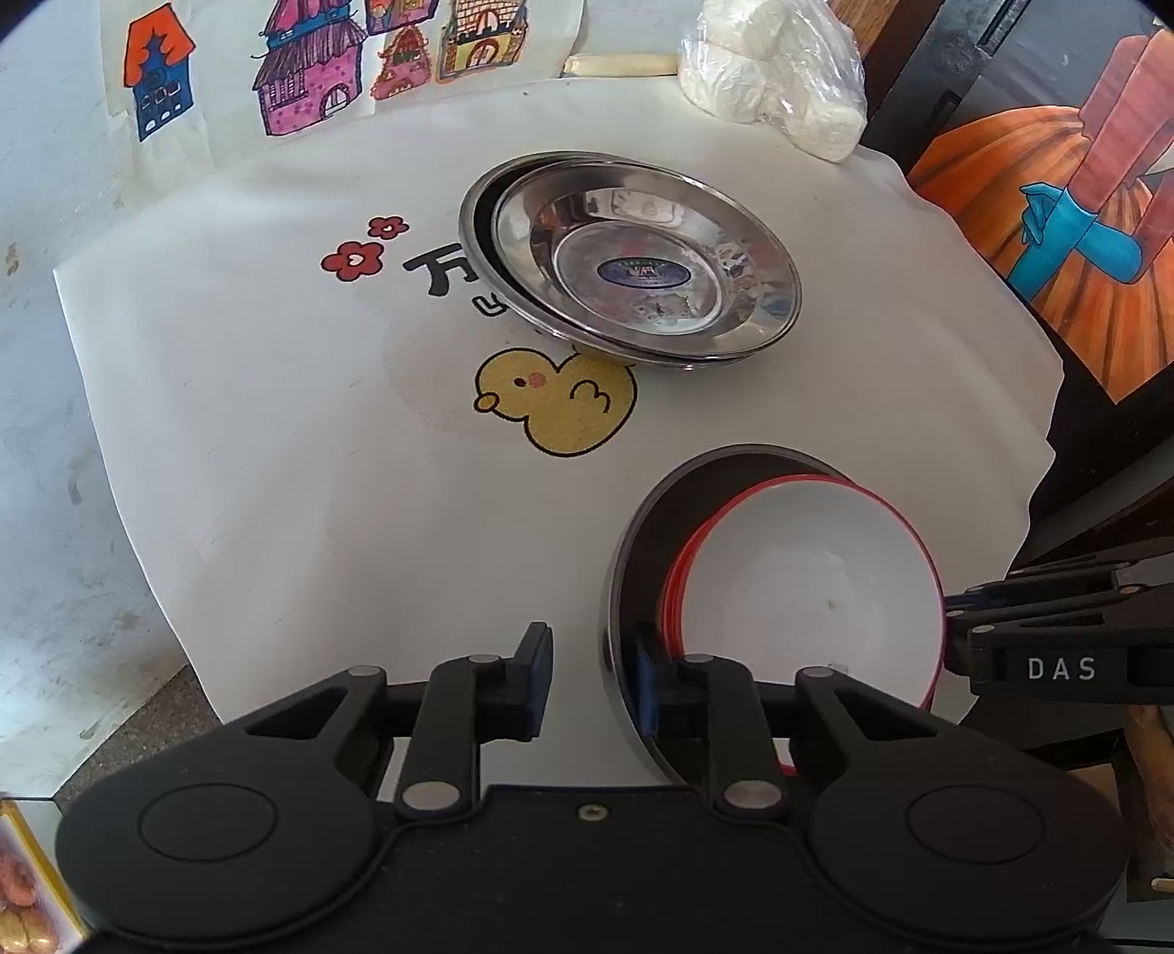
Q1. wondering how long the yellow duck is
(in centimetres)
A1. 6.7

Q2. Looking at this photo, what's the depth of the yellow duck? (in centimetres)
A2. 22.8

